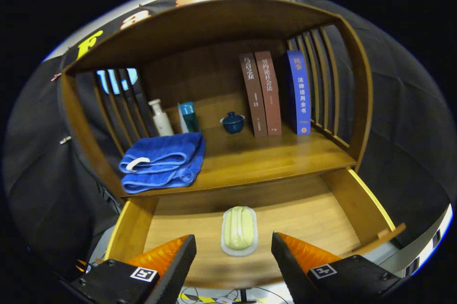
Not the length, the width: how wide is the white tray? Report lengths in millimeters.
around 71 mm
Camera-to-folded blue towel range? Report lengths in millimeters.
around 298 mm
Range to the wooden drawer? Report lengths in millimeters.
around 267 mm
